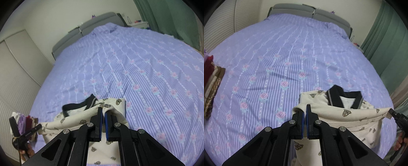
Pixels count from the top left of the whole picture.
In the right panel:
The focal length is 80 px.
> I need the actual distance from the purple striped bedspread located at (280, 54) to the cream shirt located at (354, 112), not the on-screen one.
My estimate is 0.314 metres.
> Any idea how far the spot at pixel (242, 75) is from the spot at pixel (301, 134)?
It's about 0.247 metres.
> How far into the scene is the cream shirt located at (354, 112), counting from the camera?
About 0.147 metres.
> I need to know: is the purple striped bedspread located at (280, 54) nearer the camera than the spot at pixel (327, 96) is?
no
> Is the spot at pixel (302, 93) farther from the camera than the spot at pixel (301, 134), or is it the other way around?
The spot at pixel (302, 93), I'd say.
> What distance is the spot at pixel (242, 75) from the camera at?
Looks like 0.190 metres.
